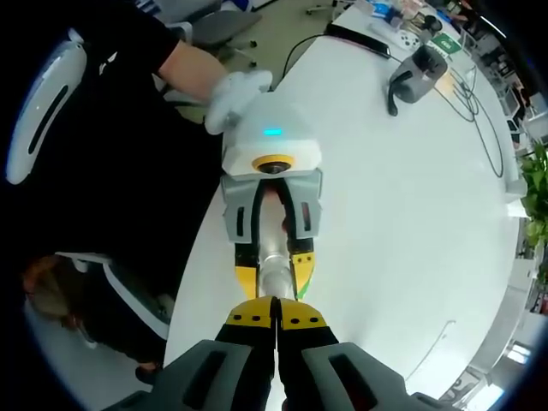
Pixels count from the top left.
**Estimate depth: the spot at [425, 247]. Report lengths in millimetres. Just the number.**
239

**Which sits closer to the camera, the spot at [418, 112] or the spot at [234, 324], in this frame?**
spot at [234, 324]

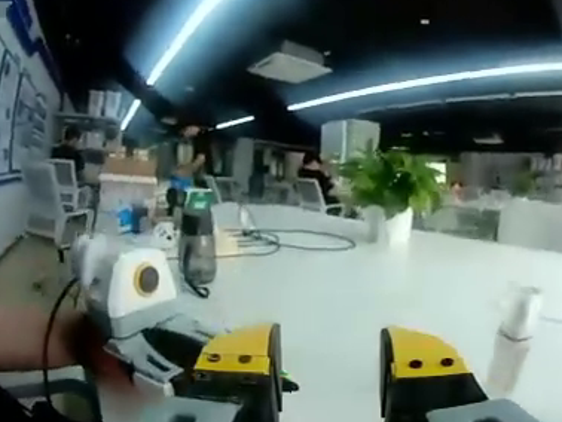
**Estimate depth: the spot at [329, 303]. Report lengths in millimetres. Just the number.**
513

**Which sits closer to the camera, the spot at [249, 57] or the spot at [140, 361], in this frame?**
spot at [140, 361]

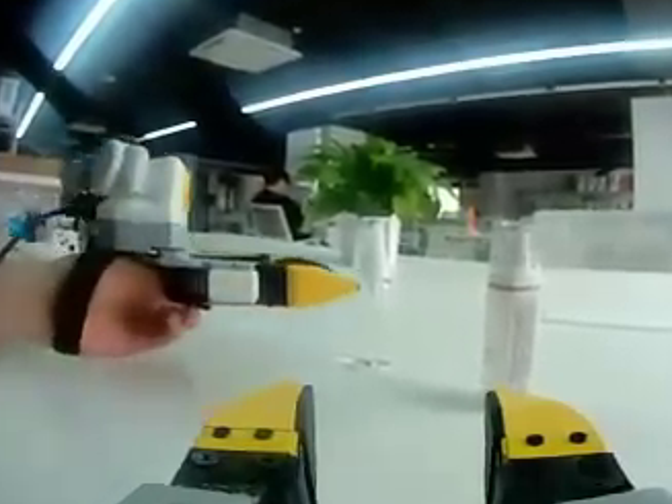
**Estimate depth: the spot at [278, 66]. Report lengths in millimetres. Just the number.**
4257

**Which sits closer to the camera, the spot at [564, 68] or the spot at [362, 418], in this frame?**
spot at [362, 418]

